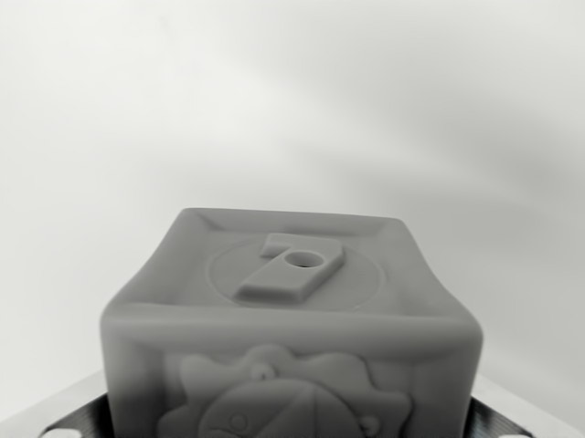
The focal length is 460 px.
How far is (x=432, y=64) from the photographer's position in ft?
0.730

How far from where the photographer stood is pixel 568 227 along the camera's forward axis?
0.801 ft

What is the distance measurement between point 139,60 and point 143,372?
0.187 meters

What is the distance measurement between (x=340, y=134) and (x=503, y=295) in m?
0.126

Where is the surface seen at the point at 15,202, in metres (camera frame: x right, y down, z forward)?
(-0.147, -0.010, 0.242)

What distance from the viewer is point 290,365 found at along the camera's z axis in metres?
0.073

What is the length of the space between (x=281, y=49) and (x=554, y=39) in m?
0.129

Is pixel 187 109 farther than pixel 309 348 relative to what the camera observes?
Yes

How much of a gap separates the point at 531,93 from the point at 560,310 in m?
0.120

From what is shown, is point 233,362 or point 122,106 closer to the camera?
point 233,362

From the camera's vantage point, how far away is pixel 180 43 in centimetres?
22.0

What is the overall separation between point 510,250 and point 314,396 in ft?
0.674

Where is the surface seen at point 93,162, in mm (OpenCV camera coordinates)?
(-105, -29, 236)

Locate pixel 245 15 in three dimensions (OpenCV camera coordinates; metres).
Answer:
(-0.025, -0.096, 0.217)

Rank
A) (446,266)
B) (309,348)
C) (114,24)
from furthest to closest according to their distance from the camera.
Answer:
(446,266) > (114,24) > (309,348)

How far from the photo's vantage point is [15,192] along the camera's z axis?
9.49 inches

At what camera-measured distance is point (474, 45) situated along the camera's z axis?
8.66 inches

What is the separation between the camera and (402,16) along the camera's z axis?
0.711 ft

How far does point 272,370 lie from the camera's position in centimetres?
7.3

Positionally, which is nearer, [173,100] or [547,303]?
[173,100]

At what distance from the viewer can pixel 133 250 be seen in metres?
0.249

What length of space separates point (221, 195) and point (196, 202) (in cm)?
1.4

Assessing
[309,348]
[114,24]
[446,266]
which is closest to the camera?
[309,348]
